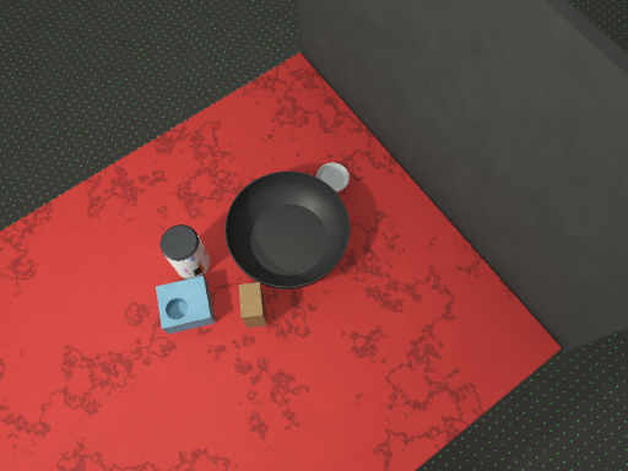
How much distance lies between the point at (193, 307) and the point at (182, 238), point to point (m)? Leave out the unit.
0.126
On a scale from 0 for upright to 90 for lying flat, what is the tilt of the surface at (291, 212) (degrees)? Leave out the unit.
90
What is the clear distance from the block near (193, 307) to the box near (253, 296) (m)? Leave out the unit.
0.056
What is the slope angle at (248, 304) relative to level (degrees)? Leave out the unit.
0
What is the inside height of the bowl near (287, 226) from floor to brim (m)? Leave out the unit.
0.062
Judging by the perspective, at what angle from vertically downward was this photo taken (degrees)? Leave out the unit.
21
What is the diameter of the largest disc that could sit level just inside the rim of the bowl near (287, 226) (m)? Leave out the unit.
0.223
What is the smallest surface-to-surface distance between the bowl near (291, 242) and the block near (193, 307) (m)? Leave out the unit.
0.061
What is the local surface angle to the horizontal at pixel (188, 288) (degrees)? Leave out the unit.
0
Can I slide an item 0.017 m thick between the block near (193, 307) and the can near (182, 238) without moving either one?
no
